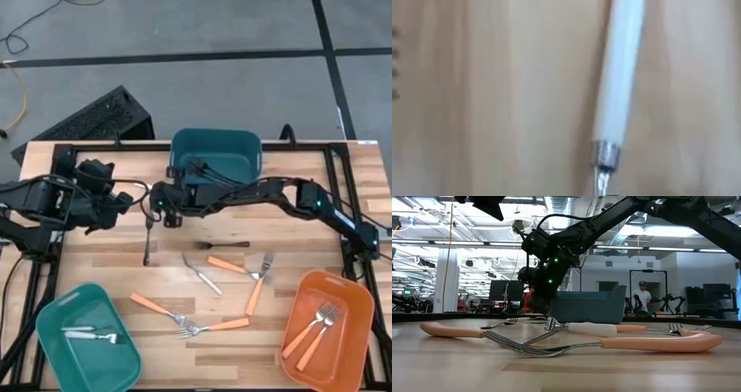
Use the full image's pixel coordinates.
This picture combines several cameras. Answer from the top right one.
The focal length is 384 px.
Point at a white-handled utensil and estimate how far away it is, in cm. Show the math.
Position in the image: (617, 76)
Opposite edges: (599, 88), (632, 93)
Size in the image = sqrt((632 - 599)**2 + (93 - 88)**2) = 33 px
True size ~ 1.4 cm
Distance = focal length * true size / size in the image = 384 * 1.4 / 33 = 16.3 cm
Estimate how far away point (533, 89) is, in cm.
13.8
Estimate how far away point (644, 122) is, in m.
0.170
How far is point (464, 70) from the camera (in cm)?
12.3
